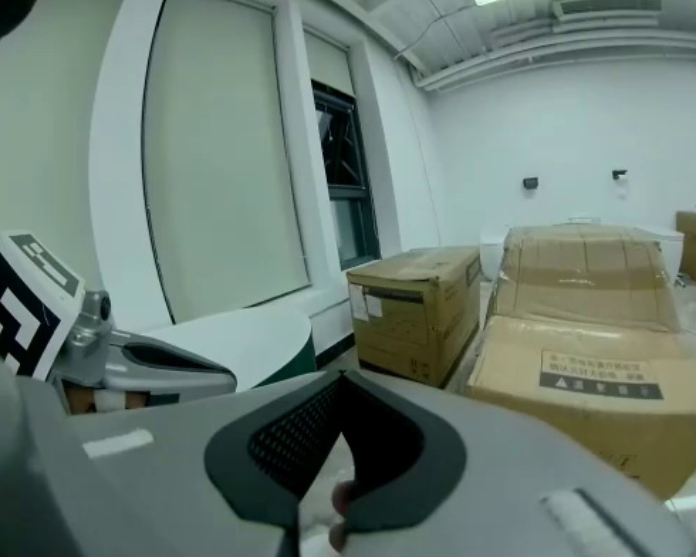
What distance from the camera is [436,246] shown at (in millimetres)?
2146

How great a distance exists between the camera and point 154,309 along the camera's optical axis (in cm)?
61.4

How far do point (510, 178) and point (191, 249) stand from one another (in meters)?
2.938

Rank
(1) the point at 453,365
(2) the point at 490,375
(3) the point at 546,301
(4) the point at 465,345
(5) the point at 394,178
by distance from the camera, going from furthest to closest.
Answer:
1. (5) the point at 394,178
2. (4) the point at 465,345
3. (1) the point at 453,365
4. (3) the point at 546,301
5. (2) the point at 490,375

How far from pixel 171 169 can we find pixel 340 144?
137.2cm

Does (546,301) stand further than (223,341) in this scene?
No

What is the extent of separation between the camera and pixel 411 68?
1.845 meters

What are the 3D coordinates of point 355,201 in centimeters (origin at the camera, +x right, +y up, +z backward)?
(6.8, 67.9, -181.0)

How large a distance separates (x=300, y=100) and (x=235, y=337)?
1226 mm

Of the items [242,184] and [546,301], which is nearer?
[546,301]

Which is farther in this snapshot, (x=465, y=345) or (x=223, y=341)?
(x=465, y=345)

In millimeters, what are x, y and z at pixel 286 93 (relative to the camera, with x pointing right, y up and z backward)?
(-369, 1091, -991)

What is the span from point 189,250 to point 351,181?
1.400 m

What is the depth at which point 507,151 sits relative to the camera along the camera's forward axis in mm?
1850

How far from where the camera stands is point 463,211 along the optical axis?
239.1cm

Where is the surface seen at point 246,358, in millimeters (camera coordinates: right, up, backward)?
(-340, -273, -666)

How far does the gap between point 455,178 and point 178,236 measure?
9.142 ft

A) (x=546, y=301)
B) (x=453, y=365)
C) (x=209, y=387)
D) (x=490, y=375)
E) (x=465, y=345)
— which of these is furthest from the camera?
(x=465, y=345)

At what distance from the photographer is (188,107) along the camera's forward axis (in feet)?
2.302

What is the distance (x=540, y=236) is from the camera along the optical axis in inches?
21.71

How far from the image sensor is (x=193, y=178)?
0.793 m

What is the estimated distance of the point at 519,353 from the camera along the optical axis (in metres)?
0.365

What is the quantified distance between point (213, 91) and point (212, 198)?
1.938 feet
